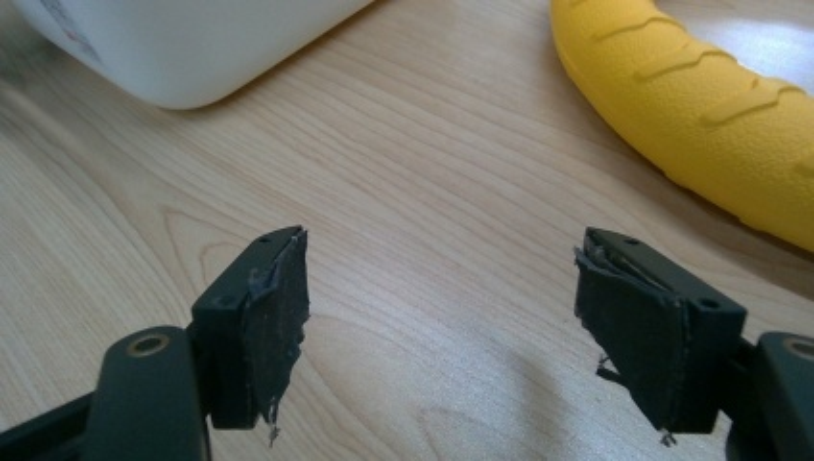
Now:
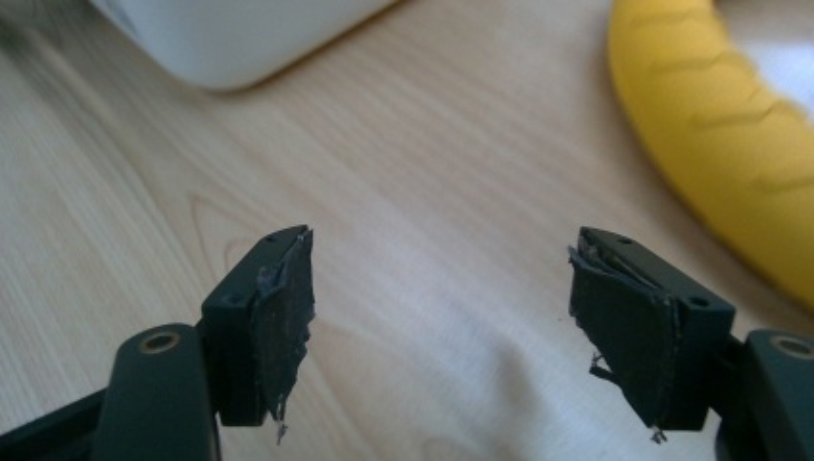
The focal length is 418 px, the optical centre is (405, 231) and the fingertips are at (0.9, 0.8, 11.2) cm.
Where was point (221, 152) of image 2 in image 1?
[191, 166]
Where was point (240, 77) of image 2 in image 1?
[208, 94]
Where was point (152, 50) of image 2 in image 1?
[116, 77]
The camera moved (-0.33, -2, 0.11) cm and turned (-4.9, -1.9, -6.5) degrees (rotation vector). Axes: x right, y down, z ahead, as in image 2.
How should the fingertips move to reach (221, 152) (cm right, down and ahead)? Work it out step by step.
Match in image 1: (191, 166)
Lens distortion: small
With the camera's turn undone = (191, 166) rotated by (4.9, 1.9, 6.5) degrees = (215, 107)
Disparity in y = 107 - 152 = -45 px
Pixels from centre = 107 - 231 = -124 px
Depth = (focal length · move down - pixels from centre · move ahead) / disparity = (418 · (-2) - (-124) · 0.11) / (-45) = (-836 - (-13.64)) / (-45) = -822.36 / (-45) = 18.3 cm
Right of the camera = (x - centre x) · depth / focal length = (221 - 405) · 18.3 / 418 = -8.1 cm
Down from the camera = (y - centre y) · depth / focal length = (152 - 231) · 18.3 / 418 = -3.5 cm
Offset = (right, down, depth) - fingertips = (-8.1, -3.5, 18.3) - (0.9, 0.8, 11.2) = (-9.0, -4.3, 7.1) cm
Between the fingers? no
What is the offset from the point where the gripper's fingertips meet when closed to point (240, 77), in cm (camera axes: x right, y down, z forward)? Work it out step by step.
Match in image 1: (208, 94)
Lens distortion: small
With the camera's turn undone = (208, 94) rotated by (4.9, 1.9, 6.5) degrees = (237, 34)
Disparity in y = 34 - 77 = -43 px
Pixels from centre = 34 - 231 = -197 px
Depth = (focal length · move down - pixels from centre · move ahead) / disparity = (418 · (-2) - (-197) · 0.11) / (-43) = (-836 - (-21.67)) / (-43) = -814.33 / (-43) = 18.9 cm
Right of the camera = (x - centre x) · depth / focal length = (240 - 405) · 18.9 / 418 = -7.5 cm
Down from the camera = (y - centre y) · depth / focal length = (77 - 231) · 18.9 / 418 = -7.0 cm
Offset = (right, down, depth) - fingertips = (-7.5, -7.0, 18.9) - (0.9, 0.8, 11.2) = (-8.4, -7.8, 7.7) cm
Between the fingers? no
